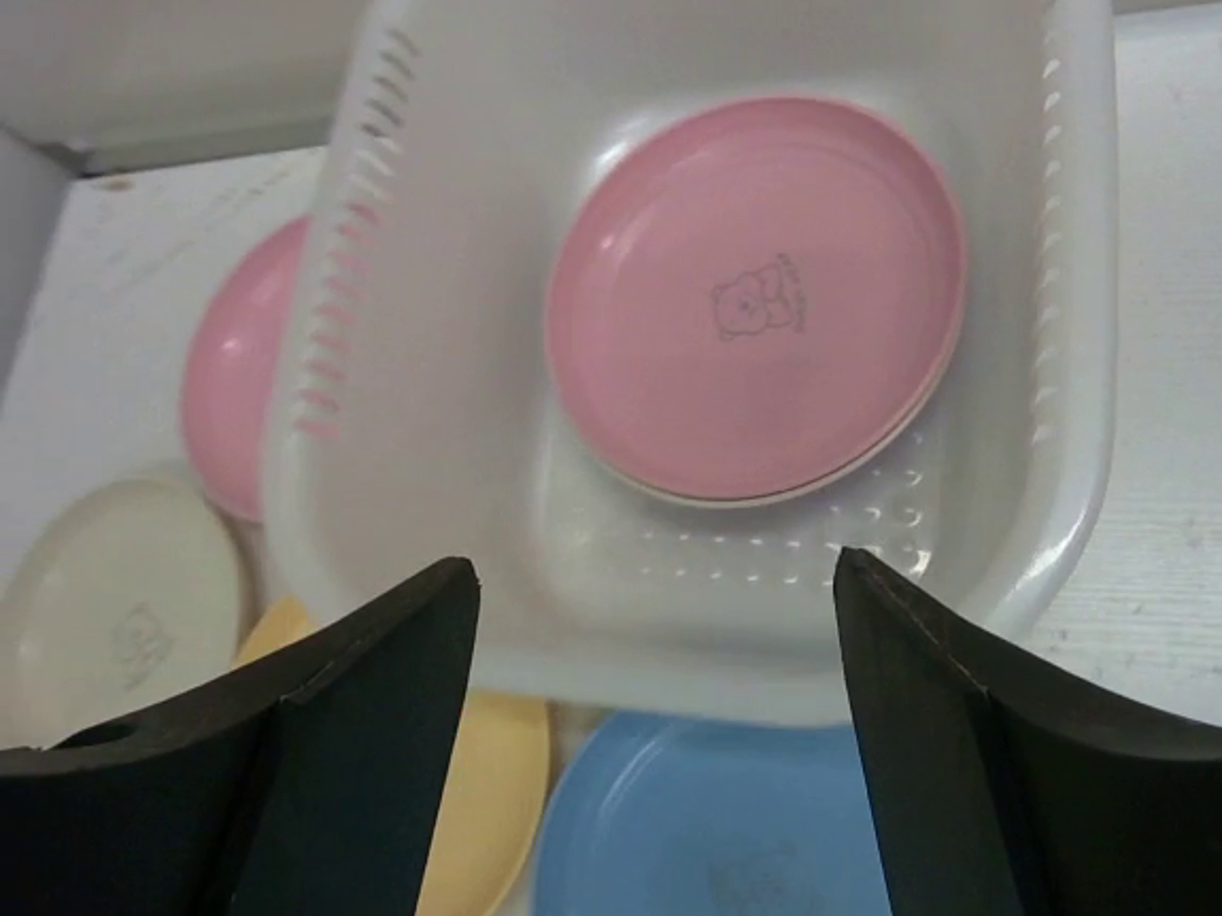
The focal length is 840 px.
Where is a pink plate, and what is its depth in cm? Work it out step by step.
Pixel: (757, 287)
Endpoints: (549, 300), (963, 300)
Size in the image = 963 - 549 = 414 px
Physical size ≈ 19.5 cm
Depth = focal length * physical size / size in the image = 840 * 19.5 / 414 = 39.6 cm
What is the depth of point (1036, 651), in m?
0.347
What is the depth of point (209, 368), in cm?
51.9
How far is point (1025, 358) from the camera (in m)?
0.238
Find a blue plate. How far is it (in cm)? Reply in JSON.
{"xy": [706, 844], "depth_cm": 36.5}
